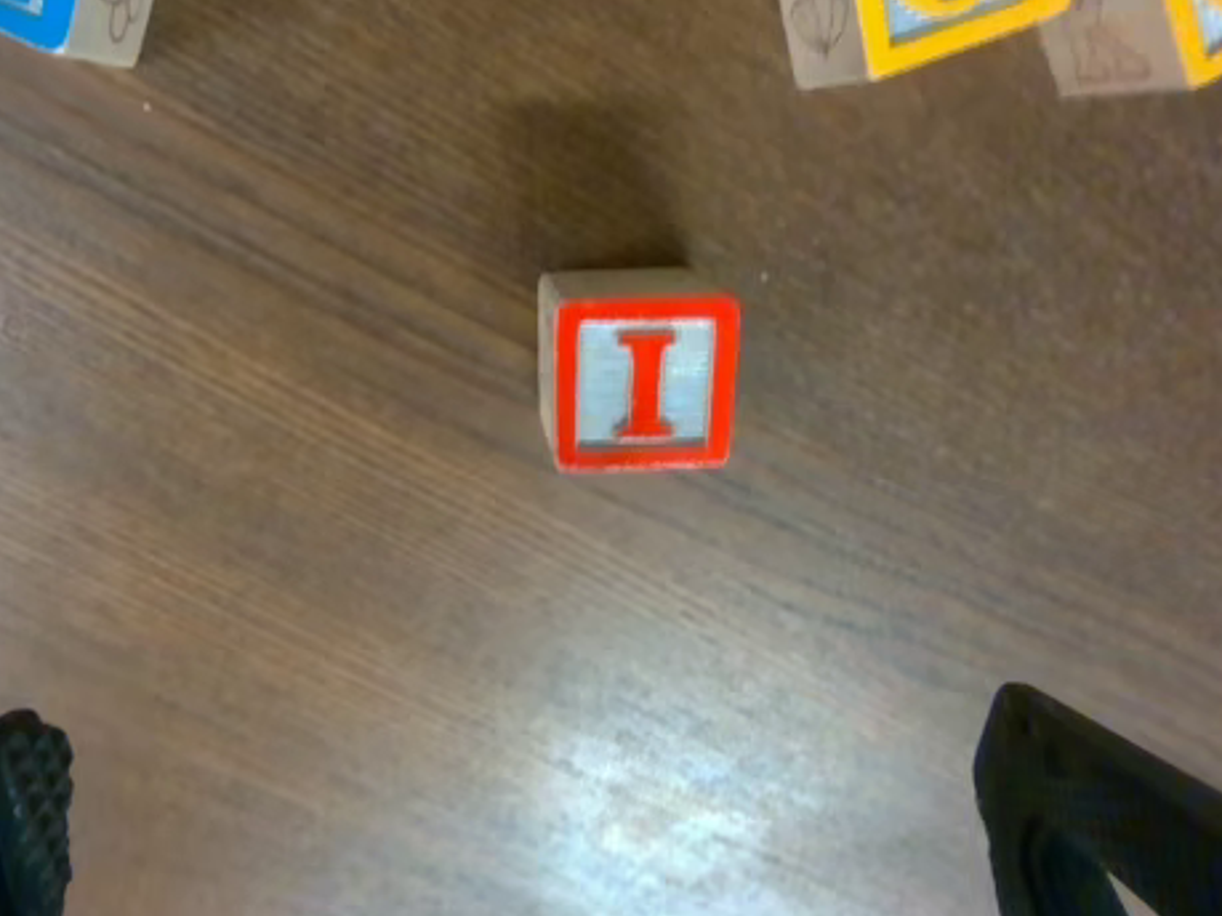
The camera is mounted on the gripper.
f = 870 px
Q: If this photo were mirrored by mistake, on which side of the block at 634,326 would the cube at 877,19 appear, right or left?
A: Left
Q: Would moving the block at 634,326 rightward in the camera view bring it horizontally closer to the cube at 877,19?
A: Yes
